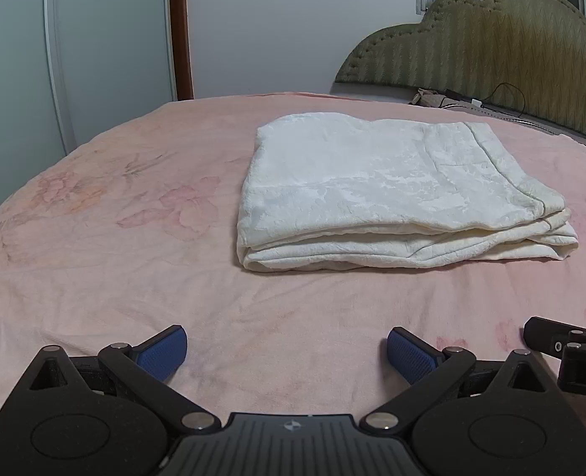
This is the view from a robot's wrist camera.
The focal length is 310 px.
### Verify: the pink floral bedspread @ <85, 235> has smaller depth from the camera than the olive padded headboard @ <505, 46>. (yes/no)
Yes

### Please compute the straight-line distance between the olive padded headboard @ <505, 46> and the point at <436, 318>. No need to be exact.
Approx. 182 centimeters

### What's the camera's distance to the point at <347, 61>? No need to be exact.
Approx. 136 centimeters

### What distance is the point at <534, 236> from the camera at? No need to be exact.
Approx. 16 centimeters

